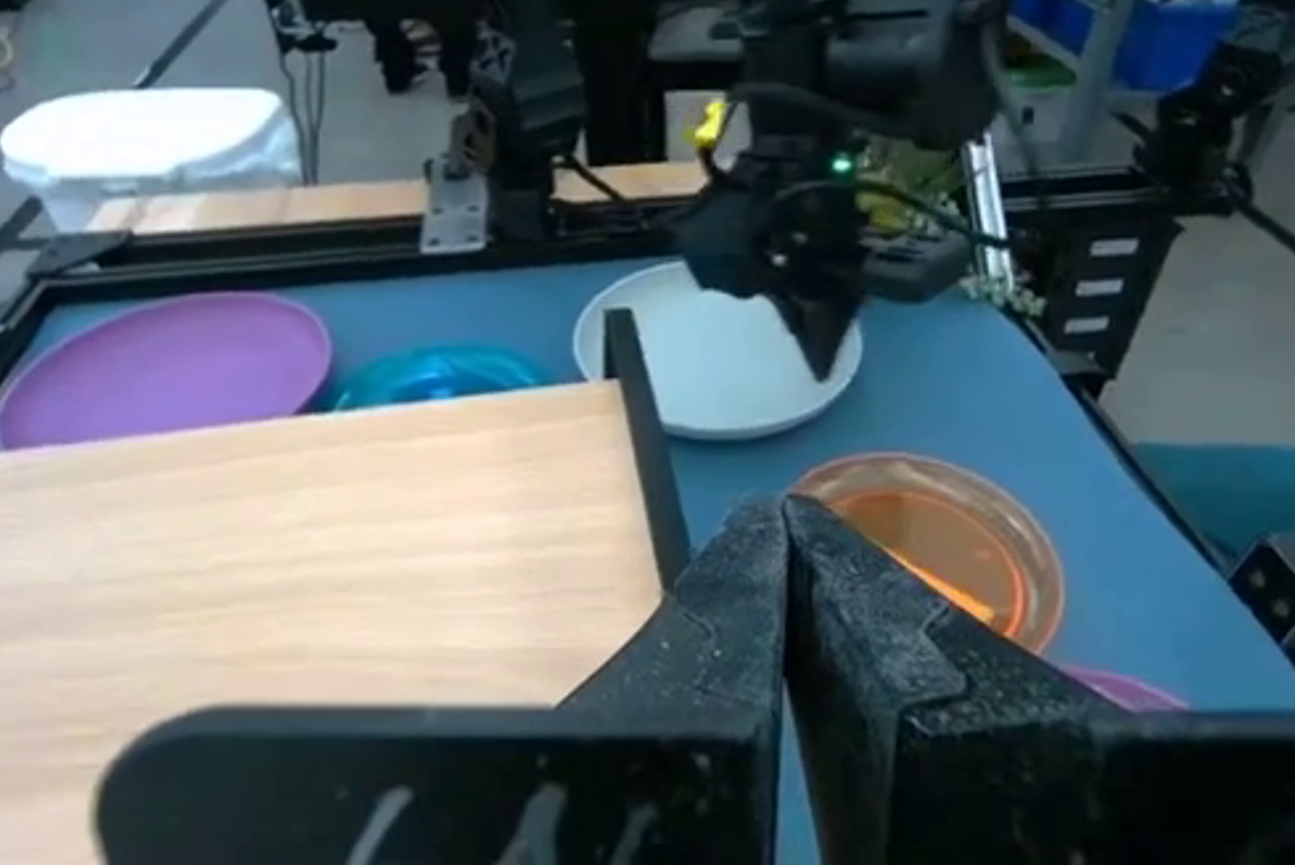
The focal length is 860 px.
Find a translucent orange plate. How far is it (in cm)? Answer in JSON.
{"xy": [950, 525], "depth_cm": 48.3}
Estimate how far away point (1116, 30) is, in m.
2.233
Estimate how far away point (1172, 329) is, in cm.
217.8
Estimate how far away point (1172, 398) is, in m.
1.968
